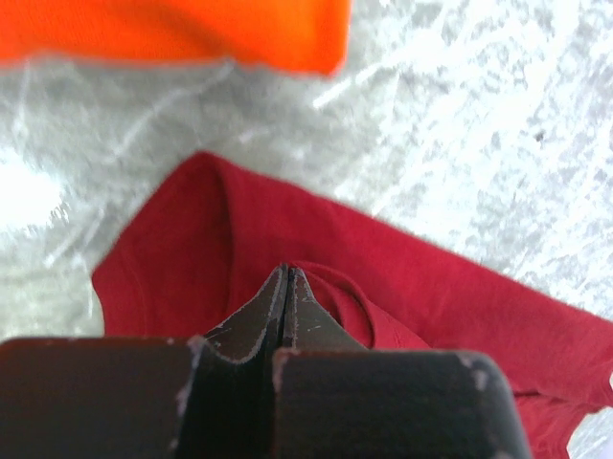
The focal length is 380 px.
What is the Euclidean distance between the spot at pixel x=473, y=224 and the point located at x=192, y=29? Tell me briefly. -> 26.2 cm
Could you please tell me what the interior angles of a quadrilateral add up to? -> The interior angles of a quadrilateral add up to 360 degrees.
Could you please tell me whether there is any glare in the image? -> Yes, on the left side.
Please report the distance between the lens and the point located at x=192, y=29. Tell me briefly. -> Looks like 8.0 cm.
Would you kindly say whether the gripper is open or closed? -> The gripper appears closed, with its finger tips together.
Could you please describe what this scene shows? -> A dark gripper reaches over a piece of dark red fabric lying on a pale, speckled surface. Part of a bright orange item is visible at the top left, and light reflects off the surface.
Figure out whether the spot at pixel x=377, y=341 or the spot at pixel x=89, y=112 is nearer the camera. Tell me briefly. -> the spot at pixel x=89, y=112
